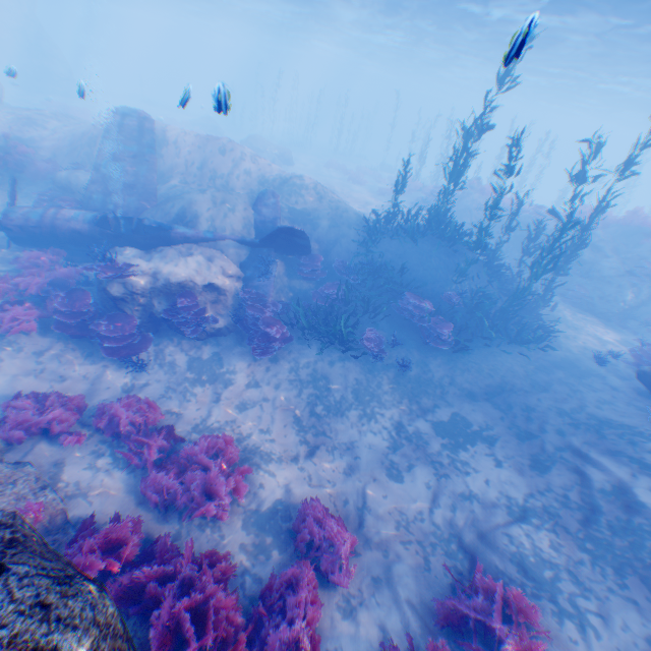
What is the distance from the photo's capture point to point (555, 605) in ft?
17.8

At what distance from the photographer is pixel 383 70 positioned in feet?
194

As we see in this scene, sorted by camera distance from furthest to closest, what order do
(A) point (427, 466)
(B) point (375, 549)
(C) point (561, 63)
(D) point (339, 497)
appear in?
(C) point (561, 63), (A) point (427, 466), (D) point (339, 497), (B) point (375, 549)

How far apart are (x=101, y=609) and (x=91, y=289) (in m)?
11.5

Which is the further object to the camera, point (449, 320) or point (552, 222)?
point (552, 222)

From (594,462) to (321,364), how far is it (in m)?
7.29

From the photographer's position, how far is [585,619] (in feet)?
17.1

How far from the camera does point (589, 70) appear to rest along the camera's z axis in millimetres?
28391

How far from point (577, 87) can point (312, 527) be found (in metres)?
50.7

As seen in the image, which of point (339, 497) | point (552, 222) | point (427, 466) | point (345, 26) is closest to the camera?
point (339, 497)

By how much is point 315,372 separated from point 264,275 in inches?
164

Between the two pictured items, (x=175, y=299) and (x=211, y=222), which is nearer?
(x=175, y=299)

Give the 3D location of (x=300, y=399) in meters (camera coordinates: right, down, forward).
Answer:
(-0.76, 2.26, 9.95)

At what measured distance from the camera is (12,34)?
36.7m

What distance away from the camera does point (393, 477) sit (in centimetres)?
787

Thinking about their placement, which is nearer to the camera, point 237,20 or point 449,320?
point 449,320

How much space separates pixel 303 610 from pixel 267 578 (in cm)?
84

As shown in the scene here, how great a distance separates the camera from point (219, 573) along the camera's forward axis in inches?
193

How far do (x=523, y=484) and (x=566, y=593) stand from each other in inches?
81.9

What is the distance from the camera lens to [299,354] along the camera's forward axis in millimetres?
10984

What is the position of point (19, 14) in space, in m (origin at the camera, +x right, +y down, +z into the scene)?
(-33.92, -34.49, 36.12)

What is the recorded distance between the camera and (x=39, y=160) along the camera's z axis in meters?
16.5

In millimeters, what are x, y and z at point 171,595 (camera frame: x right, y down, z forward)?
(-1933, 3387, 4082)
